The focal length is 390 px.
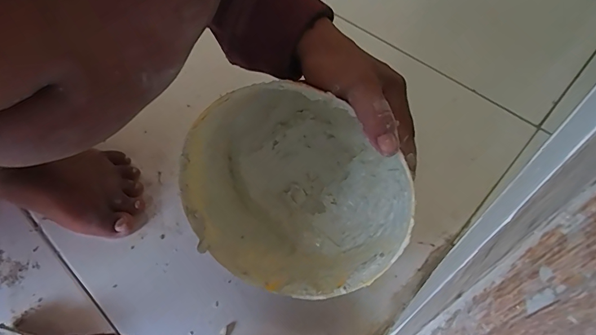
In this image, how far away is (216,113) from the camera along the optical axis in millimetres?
311

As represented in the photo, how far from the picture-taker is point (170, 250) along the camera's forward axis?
0.400 metres

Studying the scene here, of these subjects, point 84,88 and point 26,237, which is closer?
point 84,88

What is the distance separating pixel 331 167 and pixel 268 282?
0.119 m

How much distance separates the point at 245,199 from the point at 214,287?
0.291ft

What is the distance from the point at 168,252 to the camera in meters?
0.399

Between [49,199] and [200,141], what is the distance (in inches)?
7.33

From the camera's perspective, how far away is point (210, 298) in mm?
375

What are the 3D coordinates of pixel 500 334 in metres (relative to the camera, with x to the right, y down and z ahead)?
(0.052, 0.042, 0.103)

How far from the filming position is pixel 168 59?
0.198 metres

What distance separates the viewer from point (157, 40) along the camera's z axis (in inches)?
7.16

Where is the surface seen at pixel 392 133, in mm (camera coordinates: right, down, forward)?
(62, -22, 260)

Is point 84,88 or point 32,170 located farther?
point 32,170

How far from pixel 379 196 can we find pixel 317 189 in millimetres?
60

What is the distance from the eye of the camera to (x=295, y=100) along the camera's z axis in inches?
13.88

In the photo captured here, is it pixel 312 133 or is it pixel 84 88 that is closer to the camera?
pixel 84 88

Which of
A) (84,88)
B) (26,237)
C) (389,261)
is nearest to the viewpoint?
(84,88)

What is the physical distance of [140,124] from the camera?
0.476 metres

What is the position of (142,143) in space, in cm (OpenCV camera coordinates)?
(-18.9, -2.9, 47.5)

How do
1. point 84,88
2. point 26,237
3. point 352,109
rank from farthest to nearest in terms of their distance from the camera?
point 26,237 → point 352,109 → point 84,88

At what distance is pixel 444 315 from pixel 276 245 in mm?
252

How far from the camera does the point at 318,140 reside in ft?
1.200

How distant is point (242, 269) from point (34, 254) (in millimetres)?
231
